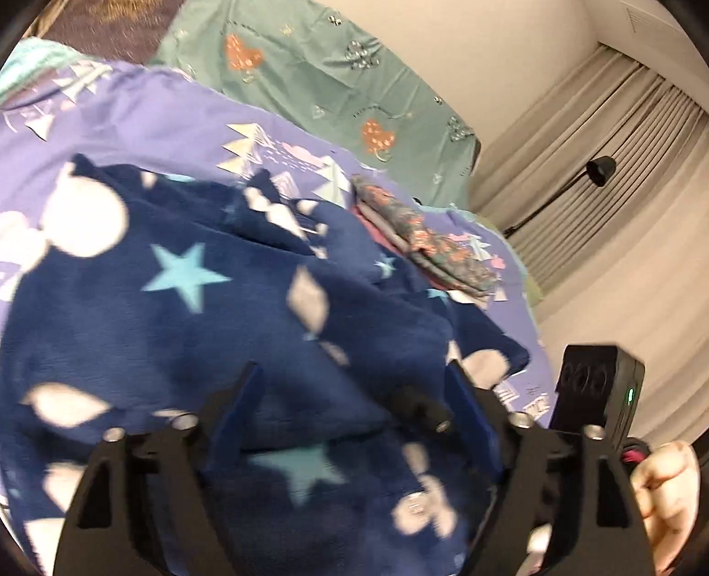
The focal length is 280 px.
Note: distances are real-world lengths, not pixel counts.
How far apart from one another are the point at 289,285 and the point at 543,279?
1.319 metres

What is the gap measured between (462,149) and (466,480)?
4.357 ft

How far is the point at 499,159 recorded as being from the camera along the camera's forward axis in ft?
4.561

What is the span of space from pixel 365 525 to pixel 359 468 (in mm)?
38

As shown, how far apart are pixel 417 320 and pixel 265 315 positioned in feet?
0.323

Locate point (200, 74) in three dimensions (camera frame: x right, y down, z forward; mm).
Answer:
(-438, -609, 532)

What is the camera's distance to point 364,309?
0.183 meters

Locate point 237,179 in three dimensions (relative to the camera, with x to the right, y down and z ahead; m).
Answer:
(-0.179, -0.166, 0.382)

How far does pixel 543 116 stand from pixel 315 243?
175.3cm

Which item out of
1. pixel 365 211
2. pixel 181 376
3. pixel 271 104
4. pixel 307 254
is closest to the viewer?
pixel 181 376

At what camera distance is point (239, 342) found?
147mm

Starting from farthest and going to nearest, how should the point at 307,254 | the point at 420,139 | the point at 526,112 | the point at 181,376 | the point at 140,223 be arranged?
the point at 526,112, the point at 420,139, the point at 307,254, the point at 140,223, the point at 181,376

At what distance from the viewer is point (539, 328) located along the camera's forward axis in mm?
1069

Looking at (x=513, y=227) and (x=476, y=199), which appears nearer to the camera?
(x=513, y=227)

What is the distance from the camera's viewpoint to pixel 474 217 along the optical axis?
1146mm

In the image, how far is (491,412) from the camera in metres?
0.076

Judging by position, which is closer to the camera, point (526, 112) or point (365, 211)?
point (365, 211)

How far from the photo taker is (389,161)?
1005 millimetres

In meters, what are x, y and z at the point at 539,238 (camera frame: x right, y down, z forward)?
(0.918, -0.246, 1.162)

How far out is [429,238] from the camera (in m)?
0.369

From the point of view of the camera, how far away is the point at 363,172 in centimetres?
67.6

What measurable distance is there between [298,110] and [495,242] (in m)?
0.809

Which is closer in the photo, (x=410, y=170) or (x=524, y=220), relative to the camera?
(x=410, y=170)
